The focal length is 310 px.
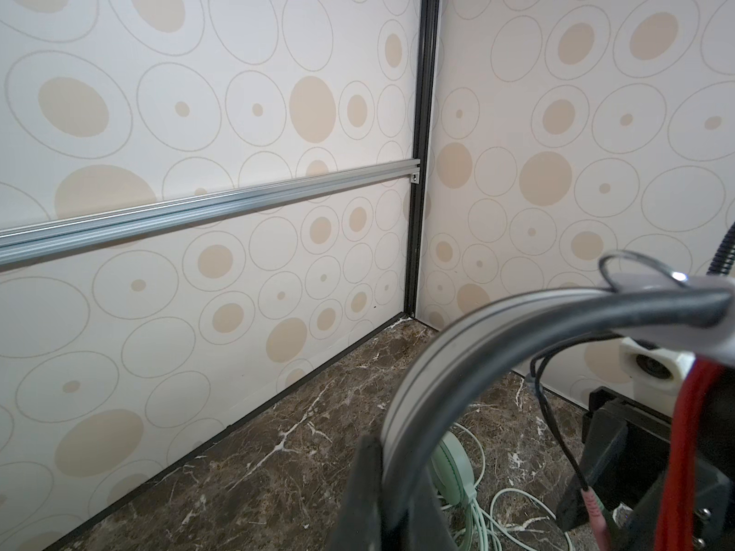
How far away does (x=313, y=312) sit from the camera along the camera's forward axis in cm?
75.7

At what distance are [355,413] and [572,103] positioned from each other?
720 millimetres

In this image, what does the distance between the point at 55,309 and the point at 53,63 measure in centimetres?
27.5

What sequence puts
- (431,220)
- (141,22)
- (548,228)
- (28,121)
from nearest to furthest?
(28,121) < (141,22) < (548,228) < (431,220)

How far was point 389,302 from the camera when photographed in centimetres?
96.1

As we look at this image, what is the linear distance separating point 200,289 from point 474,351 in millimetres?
577

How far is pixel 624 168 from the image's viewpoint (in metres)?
0.533

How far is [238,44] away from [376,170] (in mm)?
330

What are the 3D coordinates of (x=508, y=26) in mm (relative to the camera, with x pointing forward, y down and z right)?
(601, -467, 285)

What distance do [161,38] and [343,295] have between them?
1.831ft

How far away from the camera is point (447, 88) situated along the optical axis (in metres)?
0.729

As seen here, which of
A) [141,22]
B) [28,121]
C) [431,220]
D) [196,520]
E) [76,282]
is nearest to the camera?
[28,121]

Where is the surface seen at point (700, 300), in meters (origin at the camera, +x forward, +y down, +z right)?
(0.060, 0.005, 0.070)

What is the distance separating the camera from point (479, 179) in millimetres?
738

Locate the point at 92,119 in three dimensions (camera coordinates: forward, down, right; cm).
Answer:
(39.6, -17.6, -33.0)

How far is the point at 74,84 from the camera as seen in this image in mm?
377

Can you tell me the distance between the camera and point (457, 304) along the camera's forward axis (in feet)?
2.943

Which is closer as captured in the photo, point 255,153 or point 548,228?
point 255,153

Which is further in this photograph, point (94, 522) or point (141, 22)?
point (94, 522)

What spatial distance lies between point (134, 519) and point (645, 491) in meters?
0.673

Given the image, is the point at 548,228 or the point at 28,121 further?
the point at 548,228

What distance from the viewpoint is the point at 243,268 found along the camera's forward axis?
59.6 centimetres

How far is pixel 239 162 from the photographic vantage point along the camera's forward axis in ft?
1.730
